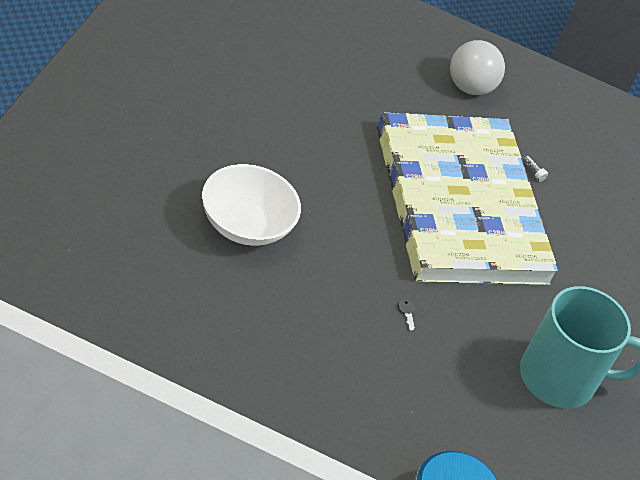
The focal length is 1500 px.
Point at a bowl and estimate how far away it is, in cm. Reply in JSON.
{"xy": [250, 204], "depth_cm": 164.1}
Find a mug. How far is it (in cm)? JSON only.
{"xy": [569, 362], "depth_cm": 150.8}
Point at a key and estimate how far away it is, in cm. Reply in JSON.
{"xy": [407, 312], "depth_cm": 159.3}
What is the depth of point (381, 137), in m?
1.75
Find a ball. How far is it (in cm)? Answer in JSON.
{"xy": [477, 67], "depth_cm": 180.4}
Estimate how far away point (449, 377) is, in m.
1.55
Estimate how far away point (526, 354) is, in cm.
156.9
